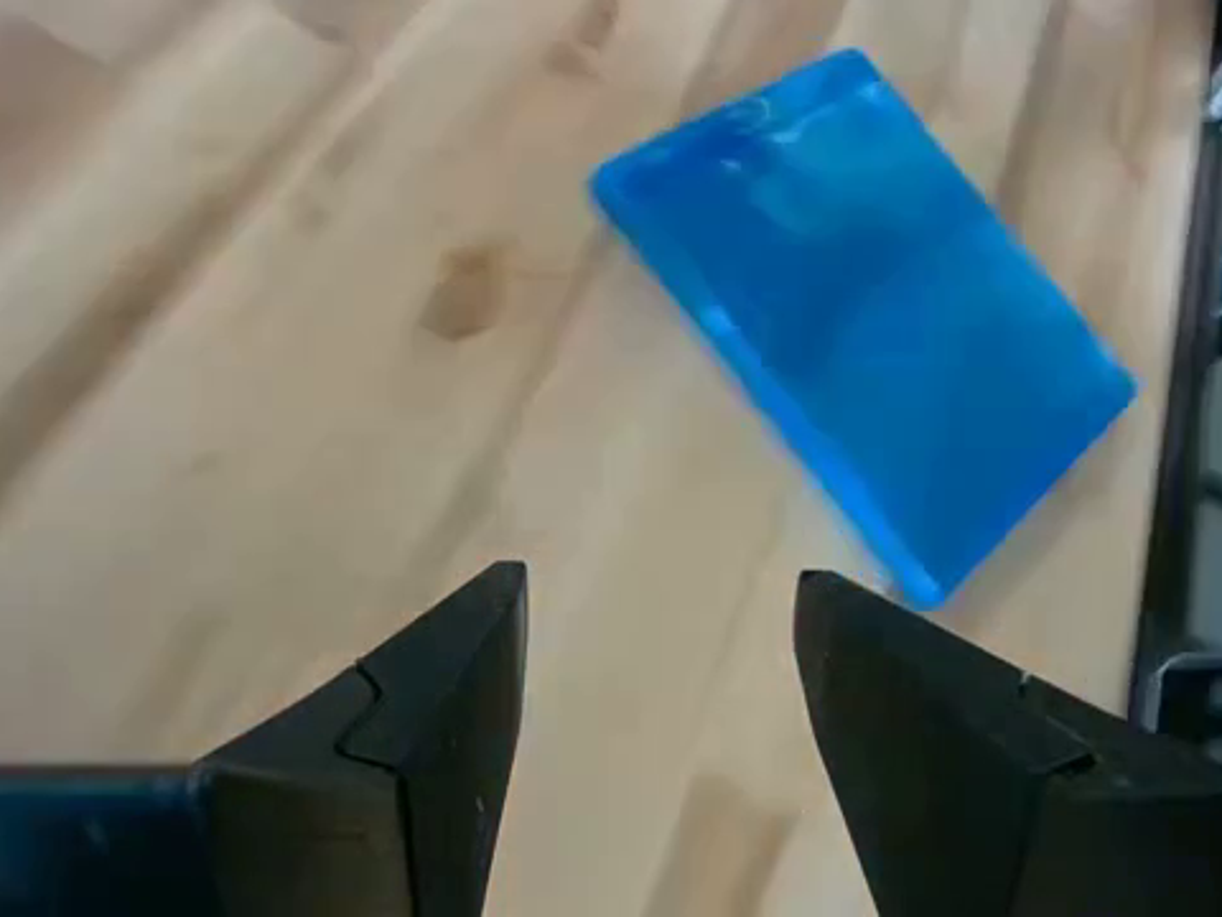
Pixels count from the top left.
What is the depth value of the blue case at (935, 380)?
0.305 metres

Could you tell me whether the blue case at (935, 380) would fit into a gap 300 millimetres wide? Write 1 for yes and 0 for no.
1

